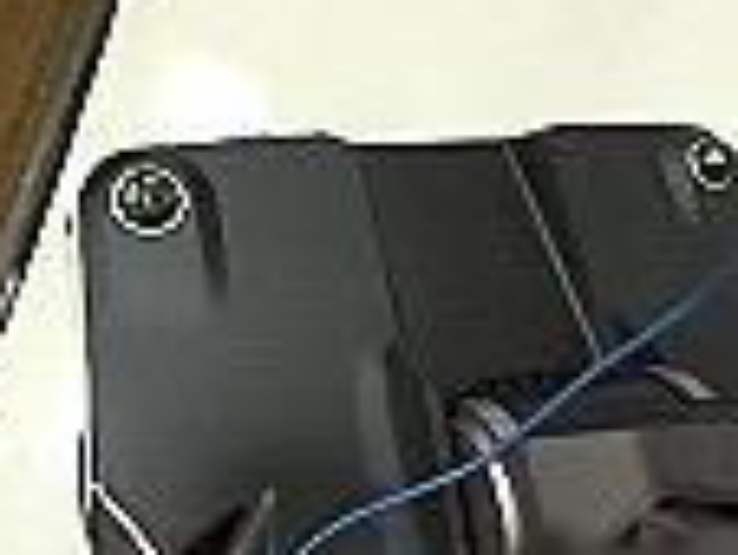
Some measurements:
Answer this for the image: the surface at 153,48 closer to the camera than the surface at 545,434?
no
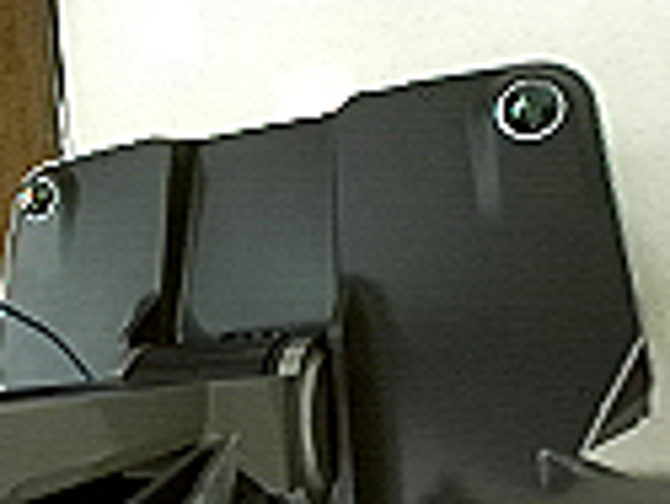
Answer this for the image: the surface at 619,270 closer to the camera than the surface at 351,61?
yes
